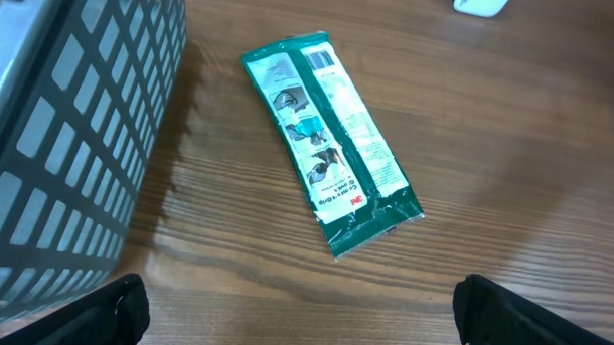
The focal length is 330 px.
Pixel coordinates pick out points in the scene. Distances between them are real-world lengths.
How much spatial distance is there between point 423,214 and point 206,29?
388 mm

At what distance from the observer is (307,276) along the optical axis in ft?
1.21

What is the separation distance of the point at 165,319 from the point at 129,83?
0.757 feet

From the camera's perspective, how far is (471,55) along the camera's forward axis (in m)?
0.54

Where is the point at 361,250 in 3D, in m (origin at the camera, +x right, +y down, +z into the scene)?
(0.065, 0.093, 0.388)

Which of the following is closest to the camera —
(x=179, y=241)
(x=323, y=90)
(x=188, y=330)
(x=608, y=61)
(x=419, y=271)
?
(x=188, y=330)

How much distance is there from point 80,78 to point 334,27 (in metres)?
0.40

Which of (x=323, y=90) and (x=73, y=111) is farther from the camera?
(x=323, y=90)

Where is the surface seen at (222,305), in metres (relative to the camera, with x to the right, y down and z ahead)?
(-0.088, 0.140, 0.342)

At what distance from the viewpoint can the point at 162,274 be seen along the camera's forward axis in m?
0.34

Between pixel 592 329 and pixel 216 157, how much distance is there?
51.6cm

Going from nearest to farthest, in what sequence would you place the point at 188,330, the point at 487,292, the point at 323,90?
1. the point at 487,292
2. the point at 188,330
3. the point at 323,90

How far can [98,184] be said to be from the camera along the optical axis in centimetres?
23.9

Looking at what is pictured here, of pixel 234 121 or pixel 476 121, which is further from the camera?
pixel 476 121

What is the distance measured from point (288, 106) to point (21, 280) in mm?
317

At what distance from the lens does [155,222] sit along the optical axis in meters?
0.36

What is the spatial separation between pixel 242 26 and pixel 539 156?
483mm

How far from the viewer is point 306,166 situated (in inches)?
15.75

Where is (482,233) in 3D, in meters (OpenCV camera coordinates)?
(0.230, 0.080, 0.424)

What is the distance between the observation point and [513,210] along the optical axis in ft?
1.46

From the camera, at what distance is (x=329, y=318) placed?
35.5 centimetres

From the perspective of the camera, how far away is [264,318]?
13.55 inches

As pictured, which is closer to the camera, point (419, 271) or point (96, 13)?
point (96, 13)
